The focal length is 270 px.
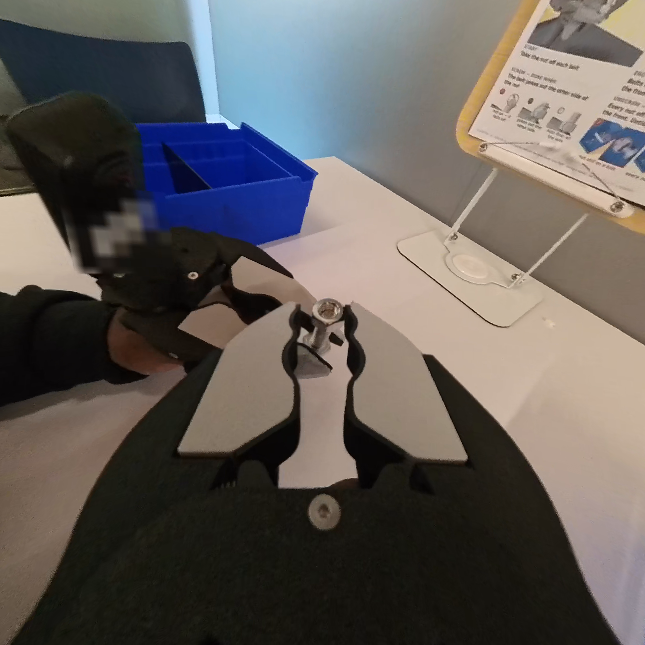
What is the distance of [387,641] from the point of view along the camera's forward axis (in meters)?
0.04

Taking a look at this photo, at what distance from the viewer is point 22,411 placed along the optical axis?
8.84 inches

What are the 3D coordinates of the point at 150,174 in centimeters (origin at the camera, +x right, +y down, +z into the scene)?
(-26.6, -22.9, 41.9)

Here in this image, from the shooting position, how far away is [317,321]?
14.0 centimetres

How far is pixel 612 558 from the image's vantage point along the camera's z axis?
22.5 cm

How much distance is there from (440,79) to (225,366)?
2.136 feet

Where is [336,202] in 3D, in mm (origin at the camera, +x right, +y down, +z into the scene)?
(29, -246, 553)

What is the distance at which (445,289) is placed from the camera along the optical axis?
1.402ft

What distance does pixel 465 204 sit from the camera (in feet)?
1.78

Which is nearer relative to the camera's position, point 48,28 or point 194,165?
point 194,165

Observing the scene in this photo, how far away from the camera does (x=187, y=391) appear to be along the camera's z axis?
77 mm

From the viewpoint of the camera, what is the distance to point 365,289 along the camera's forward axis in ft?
1.30

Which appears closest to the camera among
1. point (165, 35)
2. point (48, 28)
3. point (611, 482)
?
point (611, 482)

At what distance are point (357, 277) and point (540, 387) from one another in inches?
10.64

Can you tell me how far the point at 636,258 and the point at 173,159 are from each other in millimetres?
692

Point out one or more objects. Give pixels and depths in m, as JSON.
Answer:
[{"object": "divided blue plastic bin", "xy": [238, 188], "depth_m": 0.319}, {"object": "shiny hex nut", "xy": [327, 314], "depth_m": 0.144}]

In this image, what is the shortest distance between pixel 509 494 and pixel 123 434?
0.27 m

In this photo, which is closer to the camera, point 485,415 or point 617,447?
point 485,415
